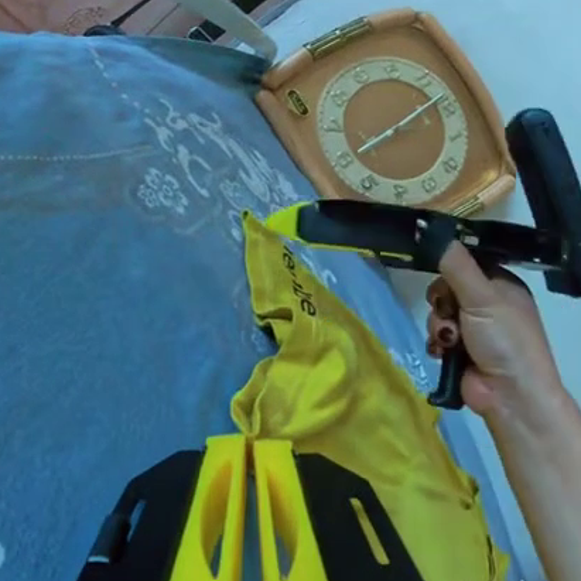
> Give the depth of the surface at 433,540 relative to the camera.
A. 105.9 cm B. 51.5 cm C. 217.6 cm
B
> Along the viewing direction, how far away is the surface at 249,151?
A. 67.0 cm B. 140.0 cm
A
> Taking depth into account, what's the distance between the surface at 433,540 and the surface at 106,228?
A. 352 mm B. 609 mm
B
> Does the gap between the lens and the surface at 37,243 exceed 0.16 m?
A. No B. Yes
B
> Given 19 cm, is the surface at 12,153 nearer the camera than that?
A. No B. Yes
A
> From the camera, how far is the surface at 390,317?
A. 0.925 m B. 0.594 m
A
